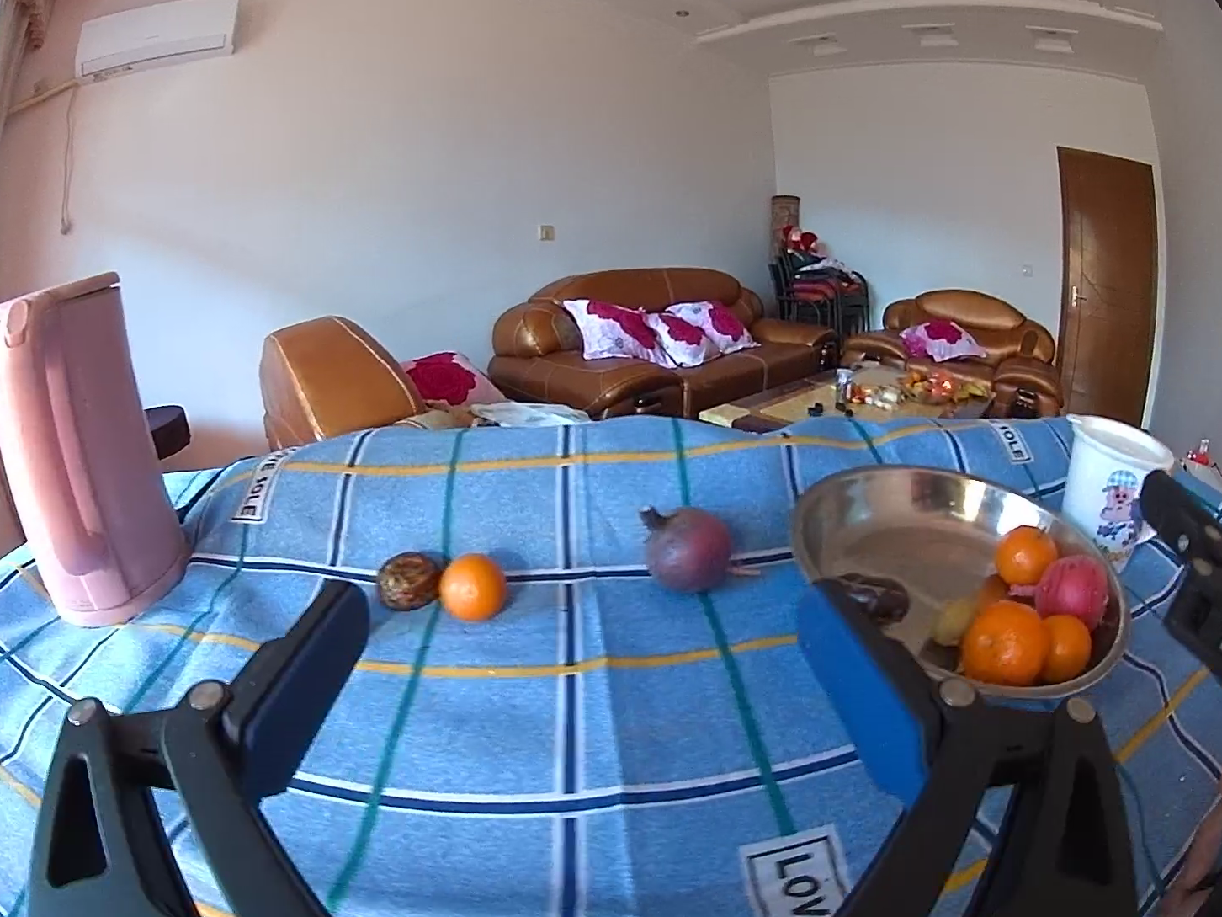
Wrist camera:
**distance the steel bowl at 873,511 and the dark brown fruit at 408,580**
0.305 m

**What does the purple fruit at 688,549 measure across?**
0.050 m

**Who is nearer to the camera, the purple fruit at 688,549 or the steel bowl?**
the purple fruit

